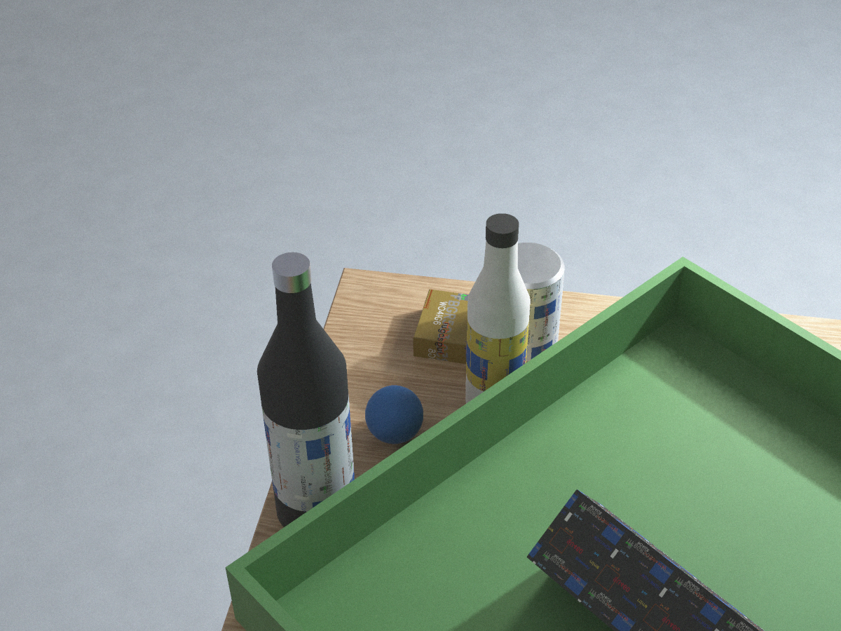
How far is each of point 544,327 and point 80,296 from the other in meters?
1.317

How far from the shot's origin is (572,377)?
1.258 m

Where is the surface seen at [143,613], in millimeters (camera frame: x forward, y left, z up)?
(1813, 410, -440)

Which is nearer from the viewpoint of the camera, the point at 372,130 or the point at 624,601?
the point at 624,601

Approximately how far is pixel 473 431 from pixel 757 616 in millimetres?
306

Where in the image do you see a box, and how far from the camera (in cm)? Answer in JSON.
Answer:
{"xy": [442, 327], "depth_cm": 130.8}

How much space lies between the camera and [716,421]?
1237 mm

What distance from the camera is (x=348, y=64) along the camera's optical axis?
9.695 feet

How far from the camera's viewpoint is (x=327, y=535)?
3.569ft

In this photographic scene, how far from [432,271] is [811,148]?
92.7 cm

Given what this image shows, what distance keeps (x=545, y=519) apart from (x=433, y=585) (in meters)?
0.128

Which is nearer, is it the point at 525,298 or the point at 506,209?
the point at 525,298

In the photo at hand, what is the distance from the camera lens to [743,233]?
2461mm

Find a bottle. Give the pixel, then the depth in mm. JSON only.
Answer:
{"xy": [303, 398], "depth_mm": 1013}

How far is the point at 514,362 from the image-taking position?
3.923 ft

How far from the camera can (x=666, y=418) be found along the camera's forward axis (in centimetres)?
124.1

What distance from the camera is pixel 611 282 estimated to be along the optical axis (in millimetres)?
2354

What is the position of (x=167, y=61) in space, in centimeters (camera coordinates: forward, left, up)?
(297.5, 61.4, 61.7)

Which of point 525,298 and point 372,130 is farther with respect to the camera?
point 372,130
